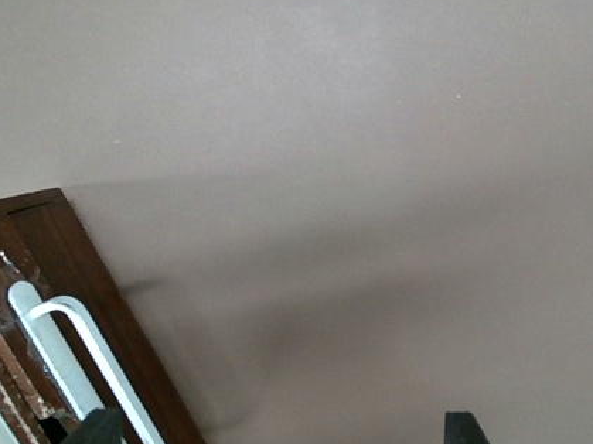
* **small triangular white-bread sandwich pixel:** small triangular white-bread sandwich not found
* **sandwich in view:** false
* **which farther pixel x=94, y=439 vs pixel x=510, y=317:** pixel x=510, y=317
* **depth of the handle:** 17 in
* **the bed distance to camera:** bed not found
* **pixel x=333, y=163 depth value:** 21 in
